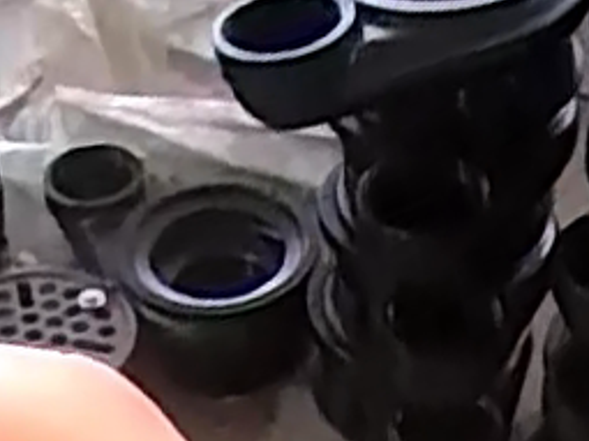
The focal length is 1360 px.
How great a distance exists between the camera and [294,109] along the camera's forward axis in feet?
2.27

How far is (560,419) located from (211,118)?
428 millimetres

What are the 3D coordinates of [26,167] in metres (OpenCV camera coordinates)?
(-0.210, -0.042, 1.076)

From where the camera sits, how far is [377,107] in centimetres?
72.2

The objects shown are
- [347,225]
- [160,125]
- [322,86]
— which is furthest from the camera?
[160,125]

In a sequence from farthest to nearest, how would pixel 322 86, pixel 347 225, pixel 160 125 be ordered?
1. pixel 160 125
2. pixel 347 225
3. pixel 322 86

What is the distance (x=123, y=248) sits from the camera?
999 millimetres

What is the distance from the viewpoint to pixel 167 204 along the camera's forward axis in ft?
3.30

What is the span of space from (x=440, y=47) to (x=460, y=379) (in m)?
0.20

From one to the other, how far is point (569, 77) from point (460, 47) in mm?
75

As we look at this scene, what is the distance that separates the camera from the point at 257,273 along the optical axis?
3.199 ft

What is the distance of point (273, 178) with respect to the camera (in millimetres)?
1075

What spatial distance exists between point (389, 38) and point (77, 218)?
37.0 cm

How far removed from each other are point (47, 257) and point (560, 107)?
42.7 cm

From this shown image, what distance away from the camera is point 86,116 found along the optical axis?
1024 mm

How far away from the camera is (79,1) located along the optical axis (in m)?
1.15

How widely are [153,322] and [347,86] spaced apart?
0.29 metres

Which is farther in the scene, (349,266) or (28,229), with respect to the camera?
(28,229)

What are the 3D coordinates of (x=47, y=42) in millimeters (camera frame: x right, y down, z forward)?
(-222, -160, 1234)

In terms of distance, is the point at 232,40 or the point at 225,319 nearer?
the point at 232,40

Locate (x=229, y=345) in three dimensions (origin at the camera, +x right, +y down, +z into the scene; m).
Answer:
(-0.045, 0.086, 0.941)

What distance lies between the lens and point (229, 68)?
69.4cm
